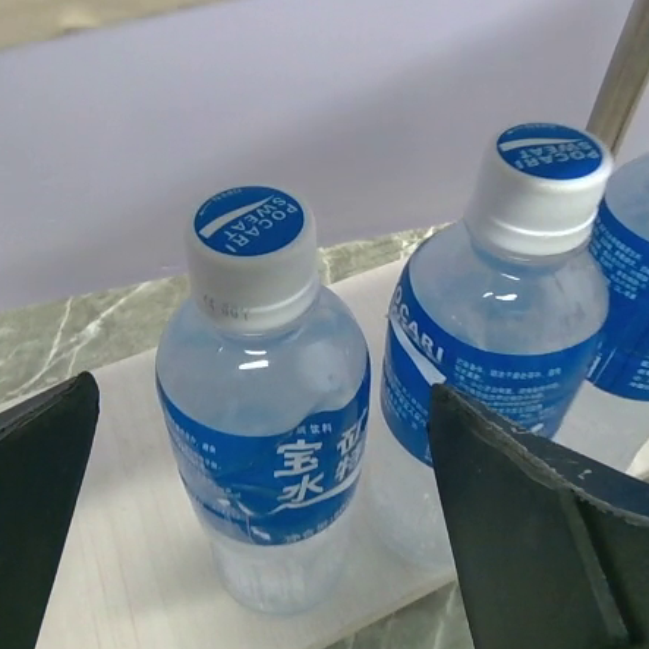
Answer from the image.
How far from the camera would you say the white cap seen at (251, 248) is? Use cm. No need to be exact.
That's 12 centimeters.
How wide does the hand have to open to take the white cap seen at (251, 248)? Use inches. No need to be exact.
Just about 1 inch.
